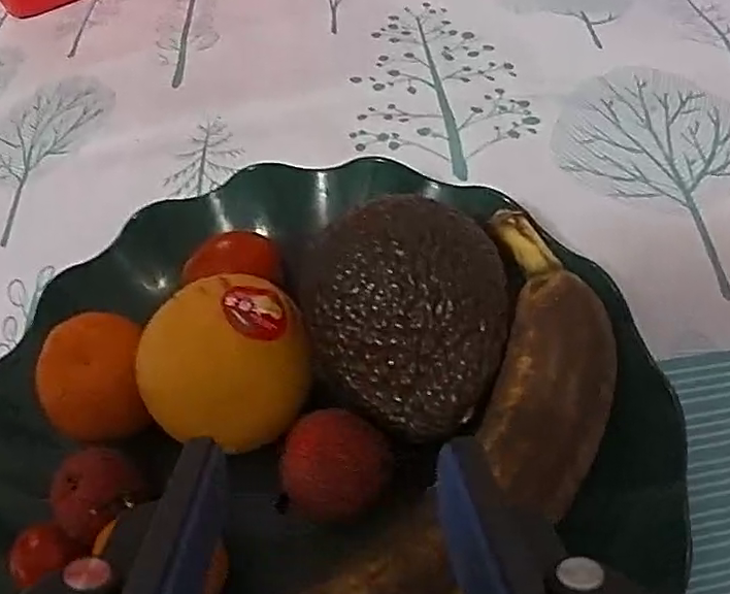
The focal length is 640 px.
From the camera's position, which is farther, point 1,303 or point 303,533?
point 1,303

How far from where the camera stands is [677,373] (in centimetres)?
19.9

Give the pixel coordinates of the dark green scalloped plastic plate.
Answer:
(642, 569)

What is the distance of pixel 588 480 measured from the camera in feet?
0.53

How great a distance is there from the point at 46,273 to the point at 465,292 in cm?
20.0

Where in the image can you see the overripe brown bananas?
(554,385)

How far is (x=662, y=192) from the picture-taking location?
0.24 m

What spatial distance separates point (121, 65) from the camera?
34.1 centimetres

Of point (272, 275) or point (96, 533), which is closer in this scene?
point (96, 533)

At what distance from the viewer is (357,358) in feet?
0.55

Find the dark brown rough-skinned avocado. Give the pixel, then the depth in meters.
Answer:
[408,315], 0.165 meters

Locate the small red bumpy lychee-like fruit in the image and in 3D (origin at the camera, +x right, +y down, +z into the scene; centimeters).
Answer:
(333, 463), at (-0.8, 4.5, 16.6)

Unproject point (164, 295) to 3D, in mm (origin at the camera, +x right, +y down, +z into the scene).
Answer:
(-76, 0, 230)

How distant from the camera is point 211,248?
0.704ft

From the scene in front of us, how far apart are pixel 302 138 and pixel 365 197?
71mm

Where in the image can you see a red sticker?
(255, 314)

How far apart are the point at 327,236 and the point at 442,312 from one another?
0.04 m

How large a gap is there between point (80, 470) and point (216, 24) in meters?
0.27

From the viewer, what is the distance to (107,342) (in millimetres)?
194

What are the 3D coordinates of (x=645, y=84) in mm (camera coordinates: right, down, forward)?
(135, -101, 268)

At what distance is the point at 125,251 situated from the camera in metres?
0.23

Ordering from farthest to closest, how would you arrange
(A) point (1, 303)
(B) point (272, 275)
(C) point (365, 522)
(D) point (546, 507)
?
(A) point (1, 303) > (B) point (272, 275) > (C) point (365, 522) > (D) point (546, 507)
